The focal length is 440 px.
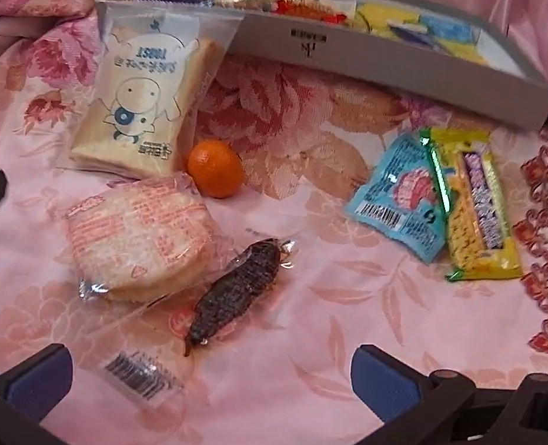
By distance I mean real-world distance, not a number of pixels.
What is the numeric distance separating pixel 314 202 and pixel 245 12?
13.3 centimetres

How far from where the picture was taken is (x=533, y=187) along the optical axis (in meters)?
0.285

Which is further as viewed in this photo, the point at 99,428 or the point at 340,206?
the point at 340,206

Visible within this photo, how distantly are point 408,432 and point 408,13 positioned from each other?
1.607 feet

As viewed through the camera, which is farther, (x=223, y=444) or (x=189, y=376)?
(x=189, y=376)

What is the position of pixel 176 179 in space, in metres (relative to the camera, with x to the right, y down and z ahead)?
(-0.053, -0.024, 0.233)

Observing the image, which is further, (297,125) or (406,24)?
(406,24)

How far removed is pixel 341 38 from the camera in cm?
26.3

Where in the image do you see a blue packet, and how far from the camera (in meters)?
[400, 194], 0.271 meters

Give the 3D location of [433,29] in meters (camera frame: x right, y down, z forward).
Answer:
(0.186, -0.216, 0.435)

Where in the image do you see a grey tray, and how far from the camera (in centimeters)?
[385,56], 26.6 centimeters

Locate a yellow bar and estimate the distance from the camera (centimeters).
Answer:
(479, 206), 25.9 centimeters

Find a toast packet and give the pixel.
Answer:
[141,103]

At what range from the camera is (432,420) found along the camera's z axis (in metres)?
0.072

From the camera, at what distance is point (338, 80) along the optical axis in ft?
0.982

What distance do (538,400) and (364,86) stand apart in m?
0.258

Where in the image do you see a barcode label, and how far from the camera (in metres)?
[141, 373], 0.164 metres

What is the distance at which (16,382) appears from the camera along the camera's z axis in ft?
0.260

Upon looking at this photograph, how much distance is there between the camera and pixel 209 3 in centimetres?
32.9

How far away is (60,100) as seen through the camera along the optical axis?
0.323 metres

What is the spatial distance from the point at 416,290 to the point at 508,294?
66 millimetres

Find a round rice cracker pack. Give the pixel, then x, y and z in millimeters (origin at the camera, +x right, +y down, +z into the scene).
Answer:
(138, 241), at (-64, 9, 199)

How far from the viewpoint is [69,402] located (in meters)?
0.145
